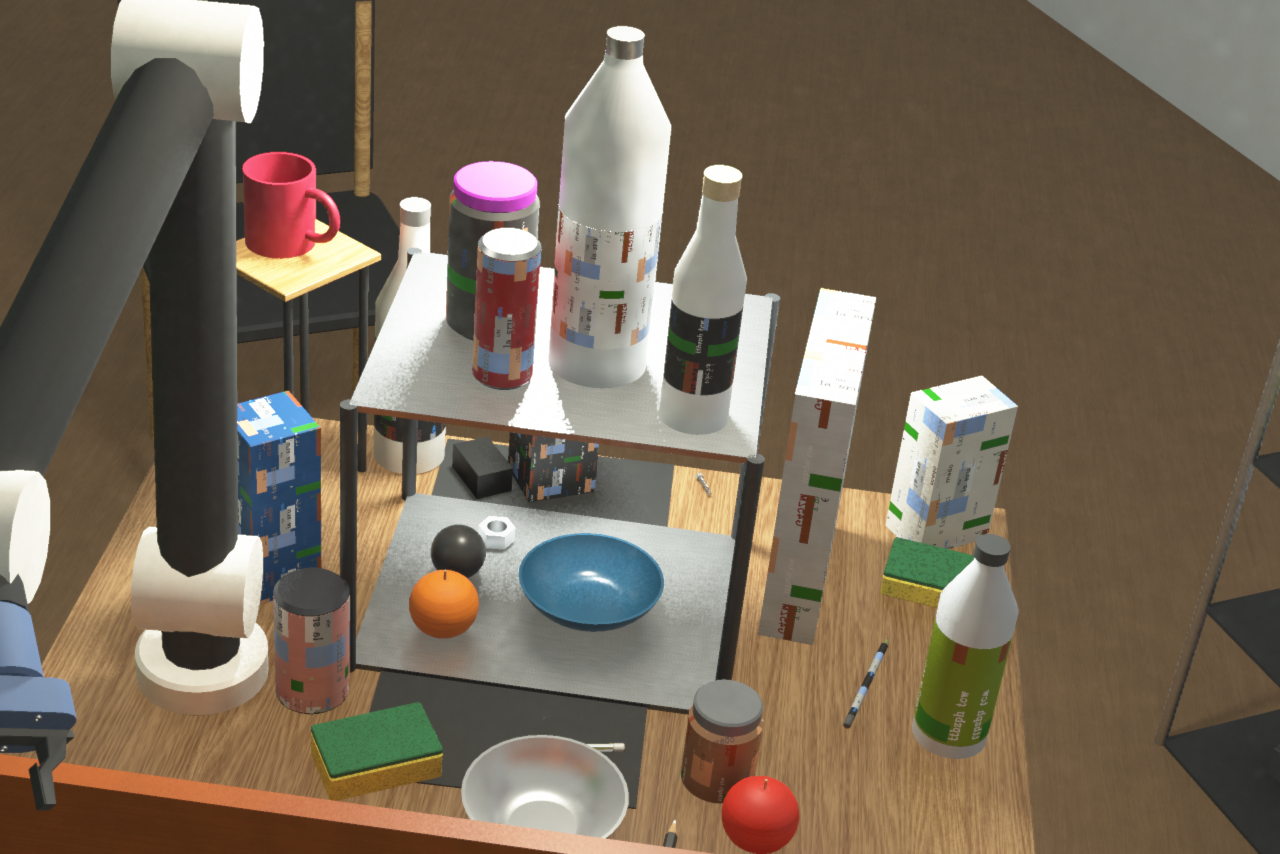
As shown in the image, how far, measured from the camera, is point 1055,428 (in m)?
3.888

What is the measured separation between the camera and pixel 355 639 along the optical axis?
5.884 ft

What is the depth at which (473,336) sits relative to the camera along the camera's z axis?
5.724 ft

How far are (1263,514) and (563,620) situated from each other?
224.5 centimetres

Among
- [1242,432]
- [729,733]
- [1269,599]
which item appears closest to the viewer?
[729,733]

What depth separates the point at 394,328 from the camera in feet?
5.775

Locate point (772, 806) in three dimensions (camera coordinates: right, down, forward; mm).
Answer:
(111, 317, 1632)

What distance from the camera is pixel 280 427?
1800 mm

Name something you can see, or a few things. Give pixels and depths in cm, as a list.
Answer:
- pen [865, 685]: 184.6 cm
- bowl [546, 787]: 169.5 cm

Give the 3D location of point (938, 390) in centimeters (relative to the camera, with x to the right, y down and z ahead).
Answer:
(30.3, -3.7, 198.8)

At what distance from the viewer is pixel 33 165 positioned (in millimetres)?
4434

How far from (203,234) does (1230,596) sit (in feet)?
7.964

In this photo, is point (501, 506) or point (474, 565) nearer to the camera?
point (474, 565)

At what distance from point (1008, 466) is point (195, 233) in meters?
2.470

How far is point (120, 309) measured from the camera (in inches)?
55.14

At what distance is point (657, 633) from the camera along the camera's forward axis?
1885 millimetres

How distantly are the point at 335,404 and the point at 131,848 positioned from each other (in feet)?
7.607

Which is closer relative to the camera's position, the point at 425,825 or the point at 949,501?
the point at 425,825
